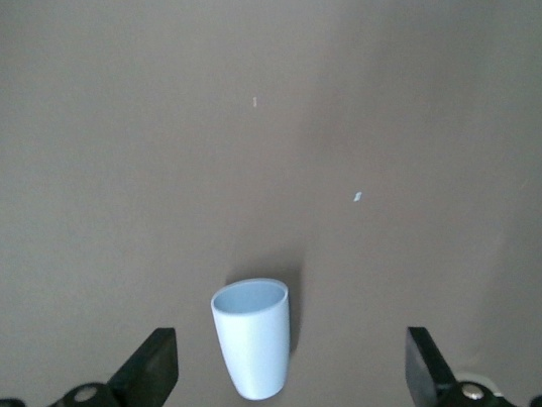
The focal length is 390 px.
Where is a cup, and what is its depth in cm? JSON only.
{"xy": [250, 338], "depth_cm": 38.8}
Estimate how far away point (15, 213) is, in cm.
38.2
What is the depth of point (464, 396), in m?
0.10
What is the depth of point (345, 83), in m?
0.44
